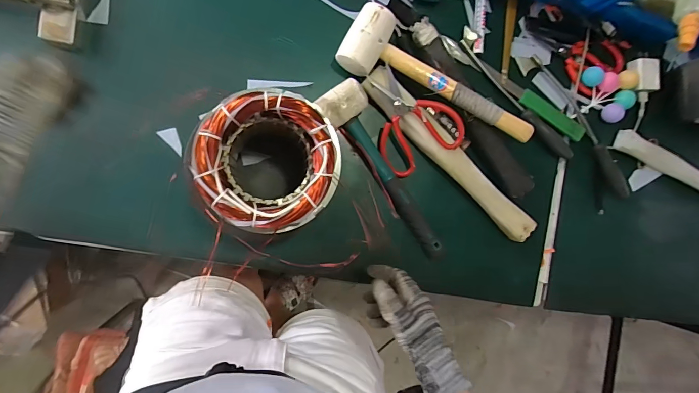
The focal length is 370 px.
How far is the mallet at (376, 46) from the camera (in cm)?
52.1
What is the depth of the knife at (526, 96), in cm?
57.1
